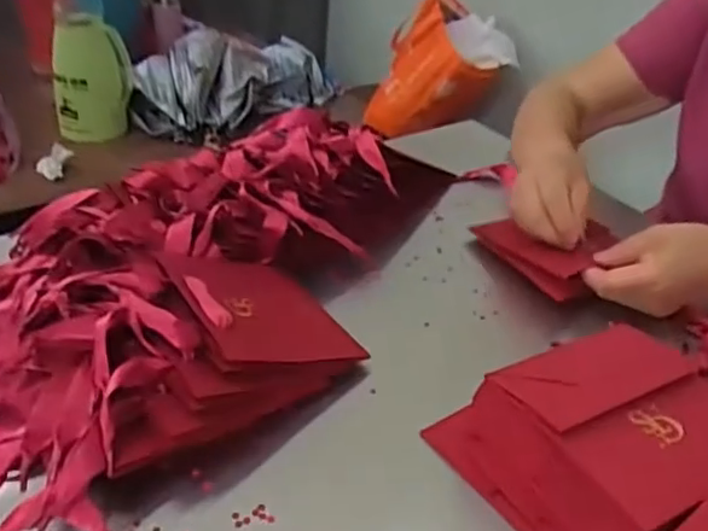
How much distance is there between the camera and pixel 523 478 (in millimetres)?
459

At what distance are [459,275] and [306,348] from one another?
0.675ft

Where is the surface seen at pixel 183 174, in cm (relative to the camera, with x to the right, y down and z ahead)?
(-16.3, -8.7, 67.1)

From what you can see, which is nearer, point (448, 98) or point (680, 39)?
point (680, 39)

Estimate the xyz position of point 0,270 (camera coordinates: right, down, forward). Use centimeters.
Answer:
(-30.4, 0.5, 60.5)

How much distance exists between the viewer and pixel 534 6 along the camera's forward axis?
167.9 cm

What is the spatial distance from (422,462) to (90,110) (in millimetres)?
1155

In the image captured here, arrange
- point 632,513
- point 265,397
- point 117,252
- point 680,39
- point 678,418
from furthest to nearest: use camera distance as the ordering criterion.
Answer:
1. point 680,39
2. point 117,252
3. point 265,397
4. point 678,418
5. point 632,513

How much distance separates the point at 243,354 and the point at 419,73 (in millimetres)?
1142

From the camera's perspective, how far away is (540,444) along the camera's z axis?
44.3 cm

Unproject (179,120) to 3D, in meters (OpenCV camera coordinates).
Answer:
(-0.364, -0.303, 1.466)

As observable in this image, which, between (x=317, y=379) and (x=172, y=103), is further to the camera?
(x=172, y=103)

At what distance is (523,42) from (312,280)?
1.28 metres

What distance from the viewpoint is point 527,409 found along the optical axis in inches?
17.83

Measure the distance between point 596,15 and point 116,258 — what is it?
54.79 inches

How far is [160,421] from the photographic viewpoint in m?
0.47

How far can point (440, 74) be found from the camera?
1485mm

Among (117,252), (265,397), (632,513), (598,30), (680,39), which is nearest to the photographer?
(632,513)

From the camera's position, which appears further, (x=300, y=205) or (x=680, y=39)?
(x=680, y=39)

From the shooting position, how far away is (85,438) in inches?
17.19

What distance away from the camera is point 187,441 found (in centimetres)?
46.7

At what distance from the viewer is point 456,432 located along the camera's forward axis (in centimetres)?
50.6

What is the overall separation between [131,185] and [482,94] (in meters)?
1.03
